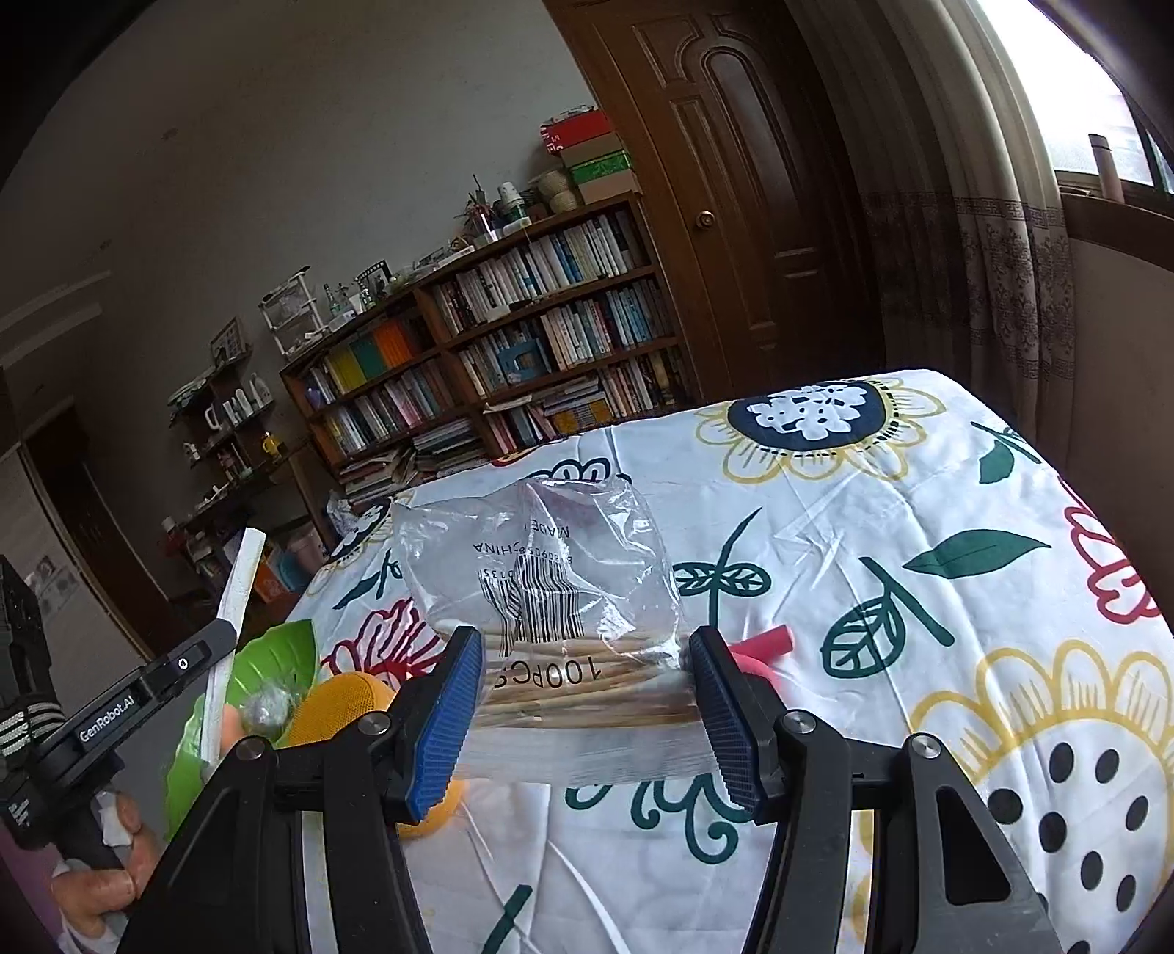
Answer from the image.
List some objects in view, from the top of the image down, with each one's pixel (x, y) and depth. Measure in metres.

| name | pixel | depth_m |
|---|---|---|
| green box | [619, 161] | 1.097 |
| picture frame | [376, 279] | 1.434 |
| wooden bookshelf | [423, 302] | 1.382 |
| picture frame | [229, 345] | 1.661 |
| book | [368, 357] | 1.595 |
| book | [345, 368] | 1.630 |
| green plastic bowl | [286, 654] | 0.341 |
| pink plastic object | [754, 655] | 0.206 |

